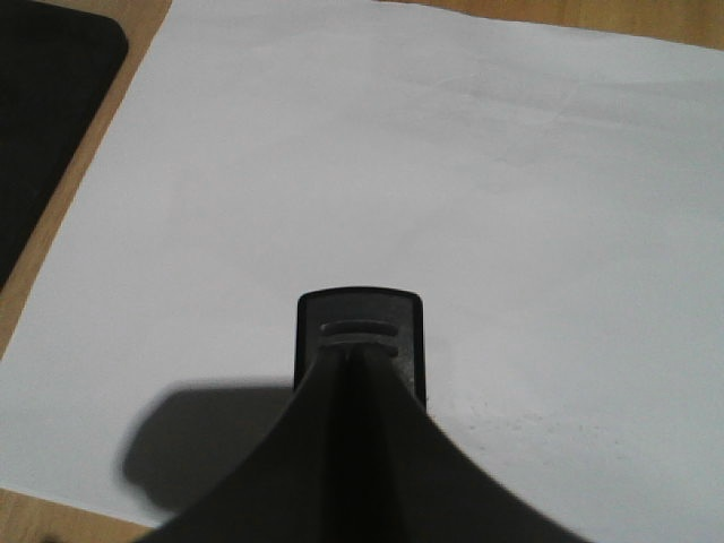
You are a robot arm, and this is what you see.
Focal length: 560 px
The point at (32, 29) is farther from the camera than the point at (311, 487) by 20.3 cm.
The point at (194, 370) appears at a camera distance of 21.1 cm.
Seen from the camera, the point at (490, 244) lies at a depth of 21.9 cm.
